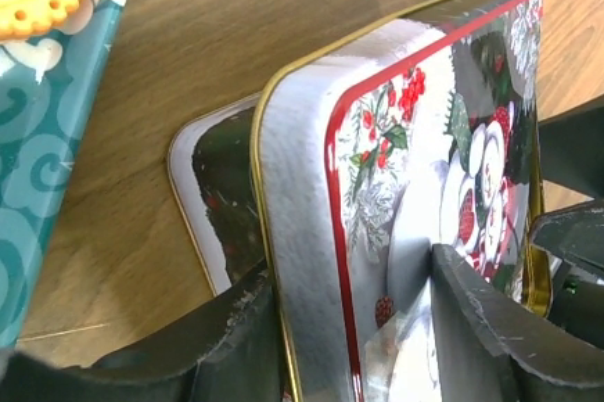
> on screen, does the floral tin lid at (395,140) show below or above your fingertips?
above
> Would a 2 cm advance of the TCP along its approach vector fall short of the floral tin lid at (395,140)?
no
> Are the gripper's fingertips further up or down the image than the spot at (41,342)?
up
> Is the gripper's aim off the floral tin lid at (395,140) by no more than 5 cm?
yes
